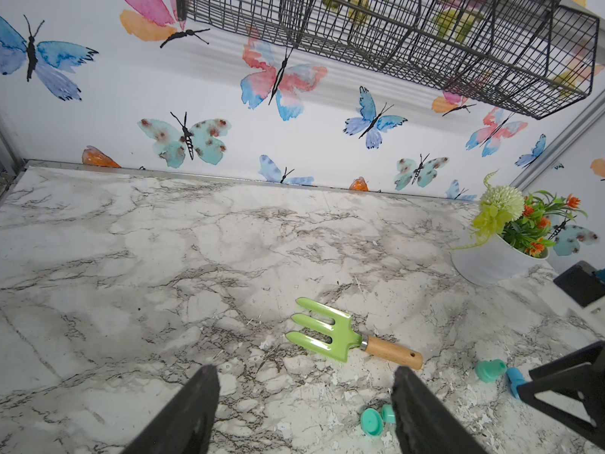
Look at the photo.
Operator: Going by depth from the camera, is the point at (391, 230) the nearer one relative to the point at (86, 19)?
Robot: No
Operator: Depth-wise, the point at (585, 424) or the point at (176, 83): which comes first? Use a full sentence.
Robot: Of the two, the point at (585, 424) and the point at (176, 83), the one nearest the camera is the point at (585, 424).
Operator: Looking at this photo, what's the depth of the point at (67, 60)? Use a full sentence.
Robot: The distance from the camera to the point at (67, 60) is 36.0 cm.
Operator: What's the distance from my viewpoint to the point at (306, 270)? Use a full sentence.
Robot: The camera is separated from the point at (306, 270) by 42.8 cm.
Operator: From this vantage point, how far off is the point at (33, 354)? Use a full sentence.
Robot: The z-distance from the camera to the point at (33, 354) is 26.2 cm.
